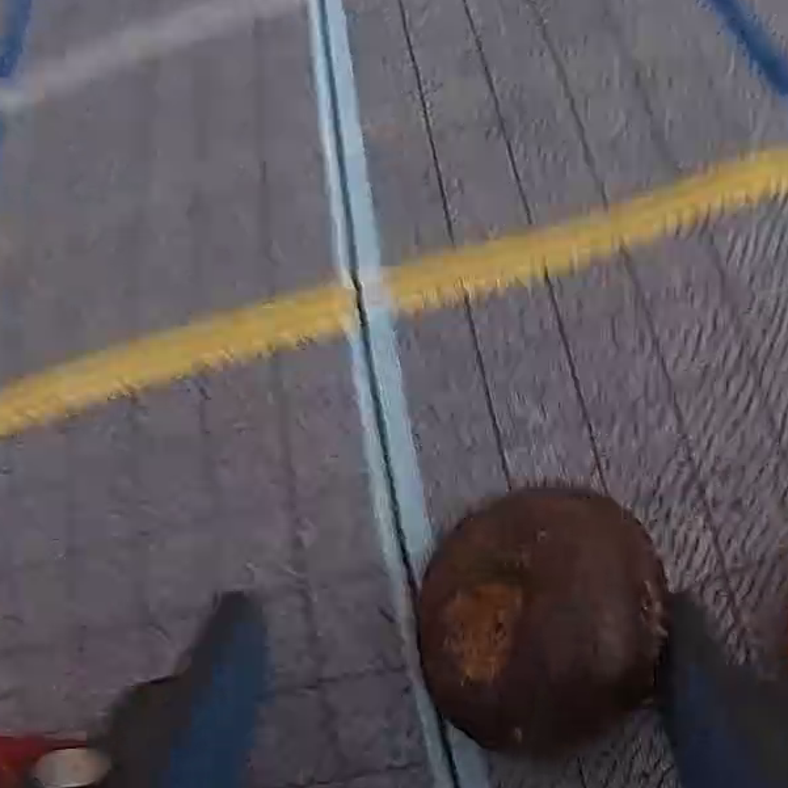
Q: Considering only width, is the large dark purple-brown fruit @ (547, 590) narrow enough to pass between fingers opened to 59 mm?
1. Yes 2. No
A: 1
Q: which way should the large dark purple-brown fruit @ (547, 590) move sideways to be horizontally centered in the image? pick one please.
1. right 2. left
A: 2
